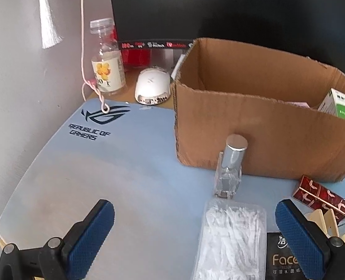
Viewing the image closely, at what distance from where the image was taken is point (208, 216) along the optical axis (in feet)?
0.497

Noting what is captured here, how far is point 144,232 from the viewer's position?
0.171 metres

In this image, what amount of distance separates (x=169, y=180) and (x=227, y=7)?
0.239 meters

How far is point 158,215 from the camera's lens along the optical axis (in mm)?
184

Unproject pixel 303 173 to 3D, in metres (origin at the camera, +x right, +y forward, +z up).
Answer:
(0.147, 0.179, -0.038)

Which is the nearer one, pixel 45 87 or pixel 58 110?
pixel 45 87

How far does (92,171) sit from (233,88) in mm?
245

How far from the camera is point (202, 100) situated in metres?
0.149

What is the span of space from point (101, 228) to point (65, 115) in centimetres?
32.7

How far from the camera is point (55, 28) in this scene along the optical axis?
0.250 metres

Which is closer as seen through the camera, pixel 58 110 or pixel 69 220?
pixel 69 220

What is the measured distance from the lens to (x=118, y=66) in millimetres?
314

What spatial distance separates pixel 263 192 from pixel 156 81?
0.240 meters

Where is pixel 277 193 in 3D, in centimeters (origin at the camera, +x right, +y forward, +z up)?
(11.8, 18.8, -6.1)

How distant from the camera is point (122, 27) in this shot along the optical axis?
0.862 feet

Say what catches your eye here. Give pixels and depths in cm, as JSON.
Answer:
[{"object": "pale blue desk mat", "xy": [135, 166], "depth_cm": 22.9}]

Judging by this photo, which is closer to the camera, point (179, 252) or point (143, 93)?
point (179, 252)

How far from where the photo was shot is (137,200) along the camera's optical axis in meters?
0.197
